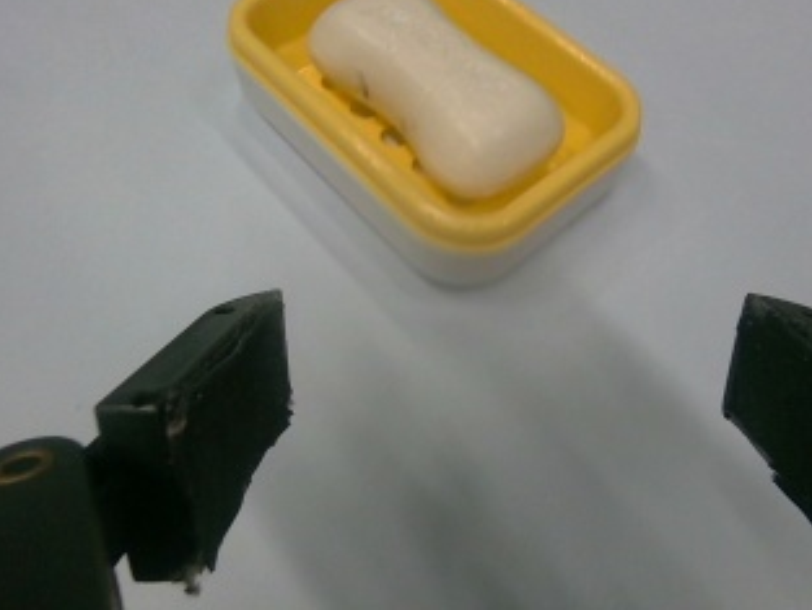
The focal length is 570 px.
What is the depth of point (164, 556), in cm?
6.8
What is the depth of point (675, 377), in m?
0.18
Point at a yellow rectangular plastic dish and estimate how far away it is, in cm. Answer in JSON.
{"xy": [460, 240], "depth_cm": 15.7}
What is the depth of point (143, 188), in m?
0.20
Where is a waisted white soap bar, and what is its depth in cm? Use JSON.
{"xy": [476, 118], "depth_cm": 16.9}
